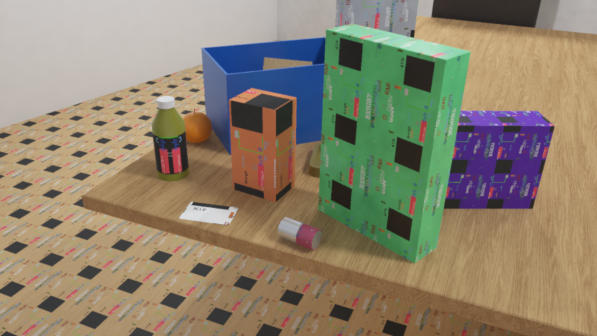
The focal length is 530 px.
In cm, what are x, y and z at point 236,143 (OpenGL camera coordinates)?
(-10.7, 4.2, -91.2)

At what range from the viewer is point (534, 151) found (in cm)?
86.7

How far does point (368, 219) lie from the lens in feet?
2.69

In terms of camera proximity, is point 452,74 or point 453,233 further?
point 453,233

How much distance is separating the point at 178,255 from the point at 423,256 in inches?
50.97

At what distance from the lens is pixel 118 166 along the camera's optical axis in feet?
8.23

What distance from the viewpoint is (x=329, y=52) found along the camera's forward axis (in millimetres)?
770

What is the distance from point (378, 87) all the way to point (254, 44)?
0.55 meters

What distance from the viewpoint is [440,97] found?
25.94 inches

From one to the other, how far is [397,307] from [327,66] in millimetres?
1129

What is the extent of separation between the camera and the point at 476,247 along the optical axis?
818mm

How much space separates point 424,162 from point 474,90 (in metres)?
0.84

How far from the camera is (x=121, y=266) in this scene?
1.85m

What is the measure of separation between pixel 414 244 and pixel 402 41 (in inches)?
11.30

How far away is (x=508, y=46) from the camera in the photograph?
188.1cm

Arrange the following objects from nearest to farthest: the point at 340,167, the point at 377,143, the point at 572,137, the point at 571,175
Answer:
the point at 377,143 → the point at 340,167 → the point at 571,175 → the point at 572,137

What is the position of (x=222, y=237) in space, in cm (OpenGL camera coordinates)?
(-12.0, -11.0, -84.1)

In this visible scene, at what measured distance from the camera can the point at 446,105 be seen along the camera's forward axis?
0.68 m

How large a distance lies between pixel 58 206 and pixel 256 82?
1.51m

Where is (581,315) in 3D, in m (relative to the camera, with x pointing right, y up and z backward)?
(0.369, -0.192, -0.691)

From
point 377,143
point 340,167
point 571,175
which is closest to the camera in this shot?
point 377,143

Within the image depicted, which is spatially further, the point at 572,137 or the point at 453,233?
the point at 572,137

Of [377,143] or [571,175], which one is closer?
[377,143]
